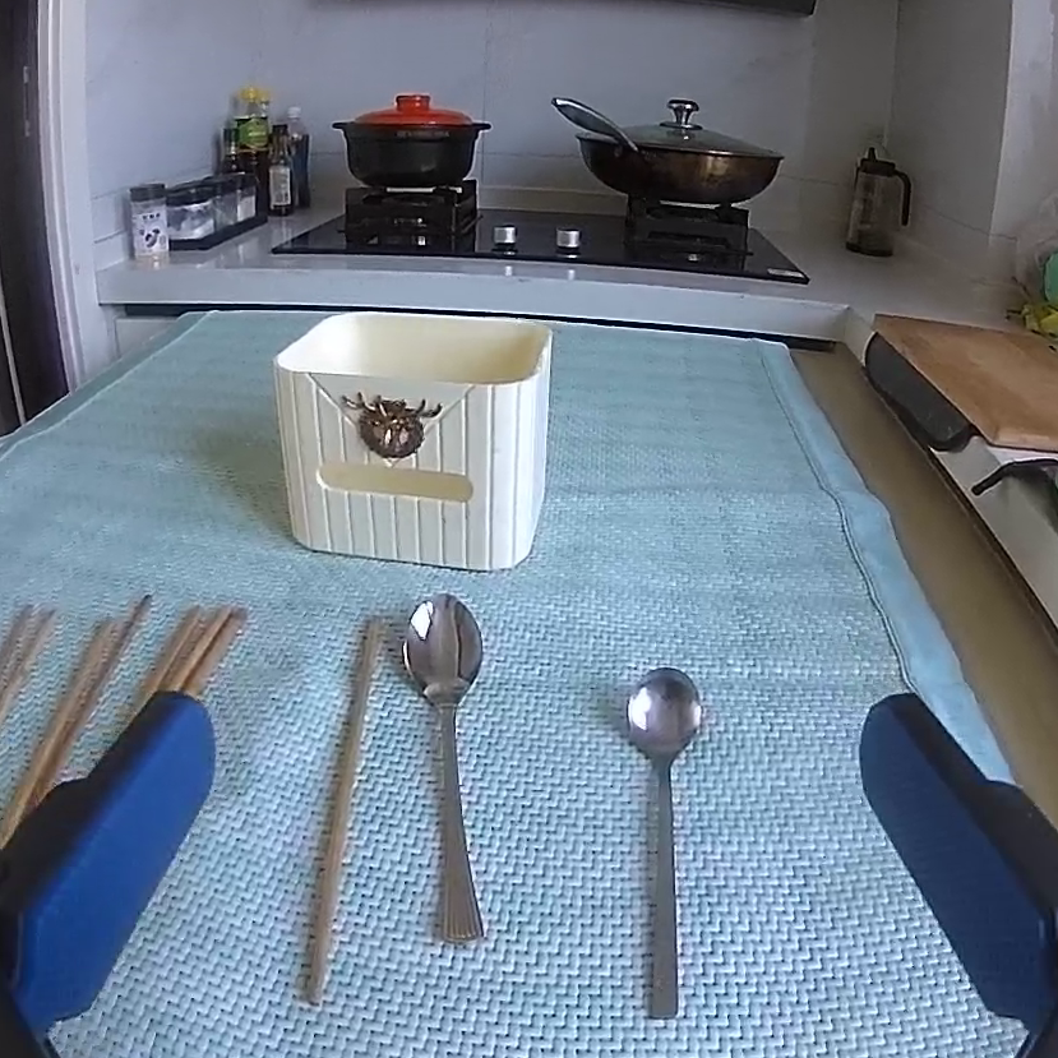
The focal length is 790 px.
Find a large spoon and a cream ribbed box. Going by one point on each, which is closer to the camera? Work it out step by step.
Large spoon: pixel (443, 642), depth ≈ 39.6 cm
Cream ribbed box: pixel (407, 424), depth ≈ 44.2 cm
Comparison: 39.6 < 44.2
Answer: large spoon
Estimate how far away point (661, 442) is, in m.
0.675
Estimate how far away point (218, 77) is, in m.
1.236
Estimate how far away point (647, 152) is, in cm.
101.9
